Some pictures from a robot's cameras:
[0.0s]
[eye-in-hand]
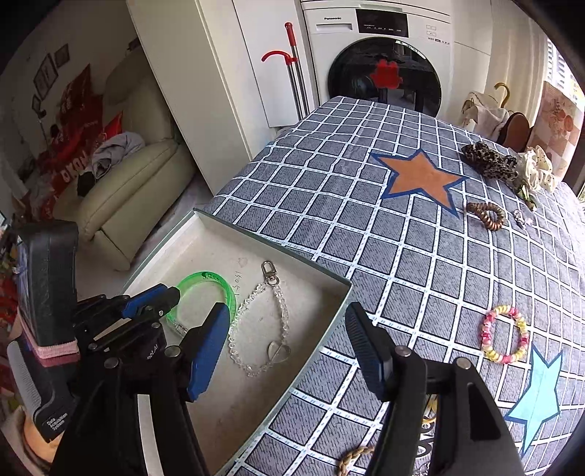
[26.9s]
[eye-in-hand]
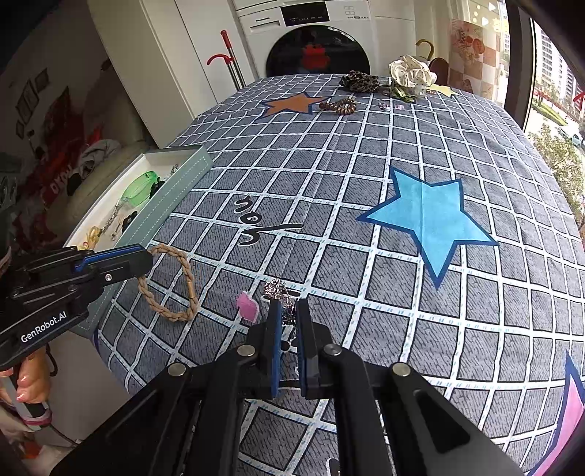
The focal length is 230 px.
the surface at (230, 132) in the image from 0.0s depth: 29 inches.
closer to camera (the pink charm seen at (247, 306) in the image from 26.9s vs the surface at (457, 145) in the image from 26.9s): The pink charm seen at (247, 306) in the image from 26.9s.
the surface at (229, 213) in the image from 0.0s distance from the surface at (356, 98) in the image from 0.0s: 32 inches.
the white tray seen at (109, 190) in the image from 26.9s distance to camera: 12 inches.
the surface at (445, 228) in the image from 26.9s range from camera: 6 inches.
